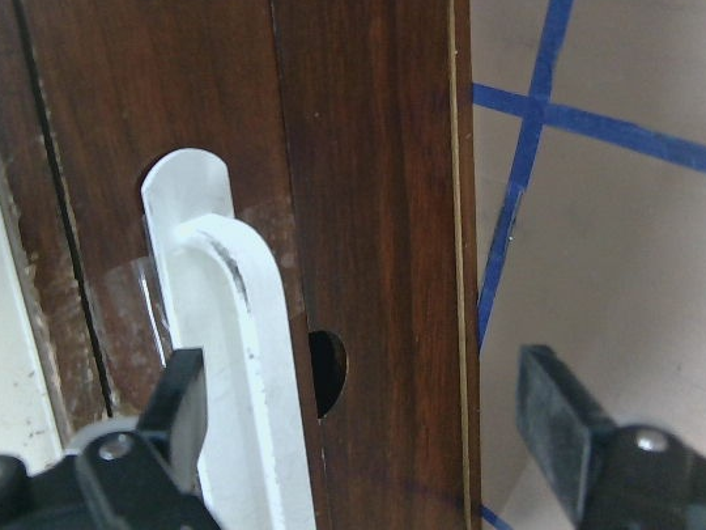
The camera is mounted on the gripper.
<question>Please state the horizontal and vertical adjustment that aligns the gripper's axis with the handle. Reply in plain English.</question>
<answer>To aim the arm at the handle, jog it 29 mm to the left and 25 mm down.</answer>
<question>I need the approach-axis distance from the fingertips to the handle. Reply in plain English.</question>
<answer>The forward offset of the handle from the gripper's fingertips along the gripper's axis is 14 mm.</answer>
